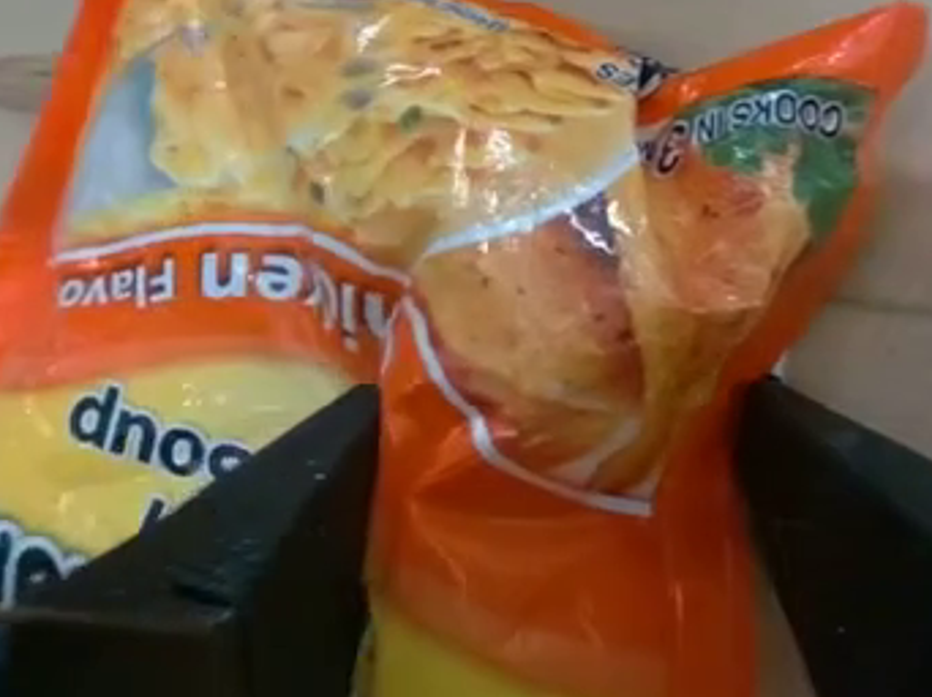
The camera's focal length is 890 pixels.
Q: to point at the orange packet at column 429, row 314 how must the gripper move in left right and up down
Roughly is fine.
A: Just 2 cm to the left and 2 cm up.
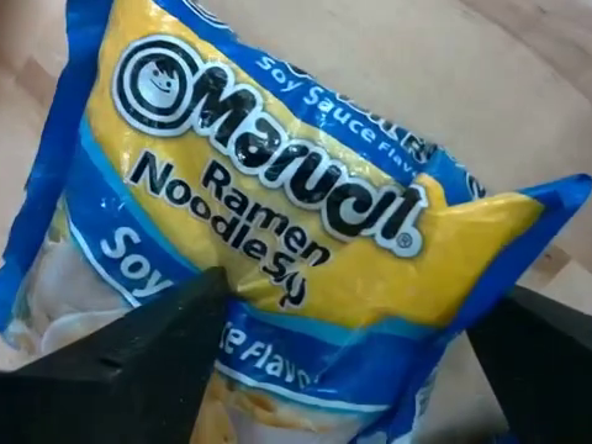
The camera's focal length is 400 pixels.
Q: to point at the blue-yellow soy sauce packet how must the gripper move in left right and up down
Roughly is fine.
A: Just 2 cm to the left and 3 cm up.
